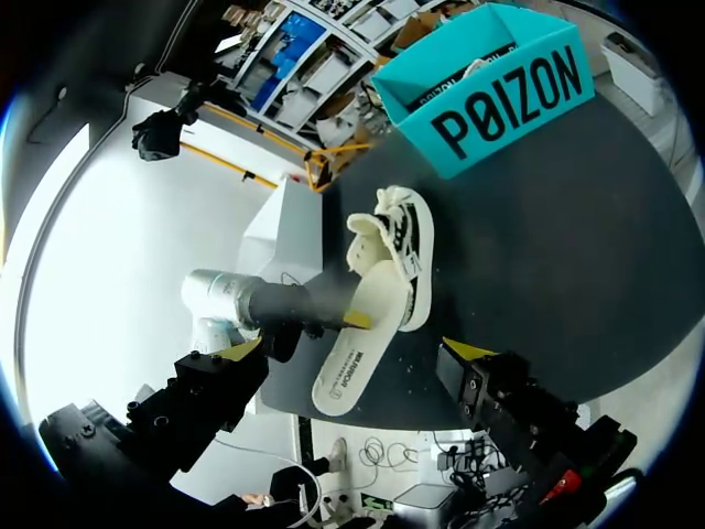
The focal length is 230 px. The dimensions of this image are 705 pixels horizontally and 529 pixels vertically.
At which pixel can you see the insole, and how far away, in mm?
(349, 369), 275 mm

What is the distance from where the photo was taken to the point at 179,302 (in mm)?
1241

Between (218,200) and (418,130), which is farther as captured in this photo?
(218,200)

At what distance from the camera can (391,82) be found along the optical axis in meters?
0.438

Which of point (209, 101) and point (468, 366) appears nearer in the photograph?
point (468, 366)

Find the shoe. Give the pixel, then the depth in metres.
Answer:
(407, 237), 0.348 metres

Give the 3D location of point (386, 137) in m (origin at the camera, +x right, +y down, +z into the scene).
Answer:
(0.089, -0.350, 0.582)

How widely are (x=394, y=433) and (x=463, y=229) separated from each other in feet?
4.100

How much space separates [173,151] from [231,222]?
83.1 centimetres

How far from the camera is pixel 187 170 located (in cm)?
156.7

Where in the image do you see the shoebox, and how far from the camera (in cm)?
(496, 88), 21.4 cm

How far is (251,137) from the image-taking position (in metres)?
1.939

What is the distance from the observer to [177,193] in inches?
57.17

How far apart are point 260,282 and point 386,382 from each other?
278 mm

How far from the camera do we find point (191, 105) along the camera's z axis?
1262 millimetres

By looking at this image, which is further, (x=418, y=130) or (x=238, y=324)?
(x=238, y=324)

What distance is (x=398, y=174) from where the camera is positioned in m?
0.499

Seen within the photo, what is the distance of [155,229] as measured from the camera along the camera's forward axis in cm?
124.4

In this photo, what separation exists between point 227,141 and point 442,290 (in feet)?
7.780

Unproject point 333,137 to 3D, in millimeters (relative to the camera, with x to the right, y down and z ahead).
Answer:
(-242, -1445, 2416)
